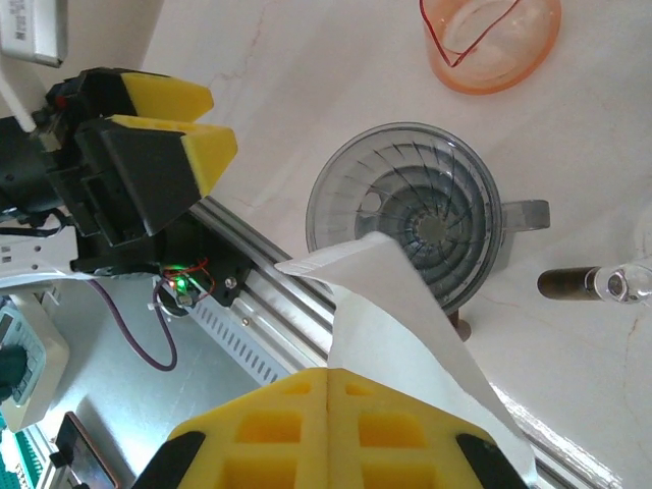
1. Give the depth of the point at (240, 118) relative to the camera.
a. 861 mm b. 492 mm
b.
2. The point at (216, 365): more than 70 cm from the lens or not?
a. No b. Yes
a.
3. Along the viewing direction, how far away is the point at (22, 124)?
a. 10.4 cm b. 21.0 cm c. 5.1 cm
b.
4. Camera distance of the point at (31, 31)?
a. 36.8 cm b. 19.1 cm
b.
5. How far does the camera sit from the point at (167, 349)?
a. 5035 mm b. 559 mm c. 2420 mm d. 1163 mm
b.
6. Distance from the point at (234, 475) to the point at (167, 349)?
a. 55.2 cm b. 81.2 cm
a.
